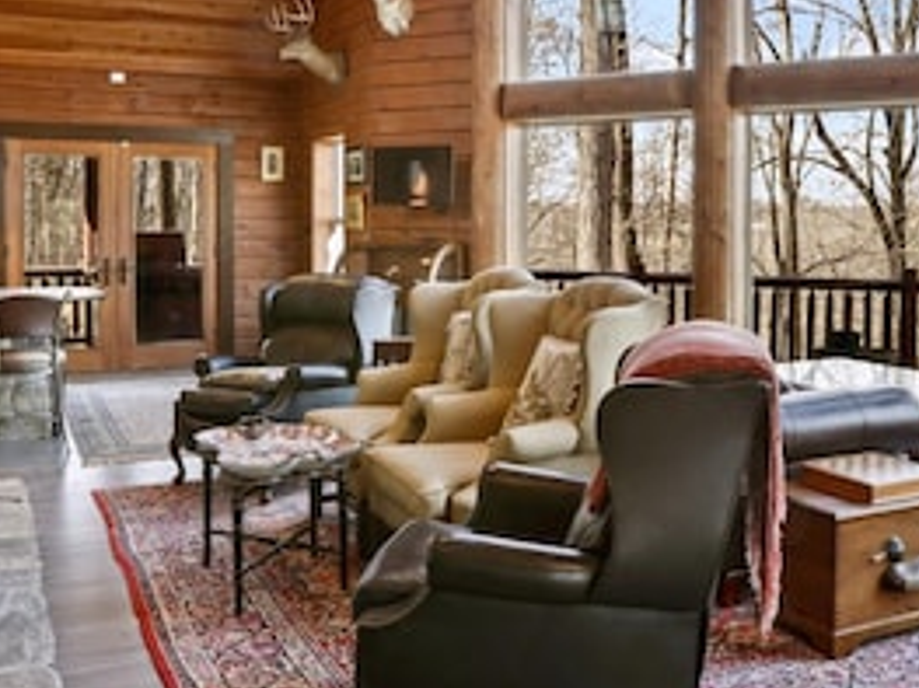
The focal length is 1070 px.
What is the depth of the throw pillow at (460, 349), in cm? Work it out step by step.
Edge pixels: (463, 310), (458, 388)
Actual size ≈ 34.6 cm
Apparent size = √((463 - 458)² + (388 - 310)²) = 78 px
Distance = focal length · actual size / apparent size = 1070 · 34.6 / 78 = 474.6 cm
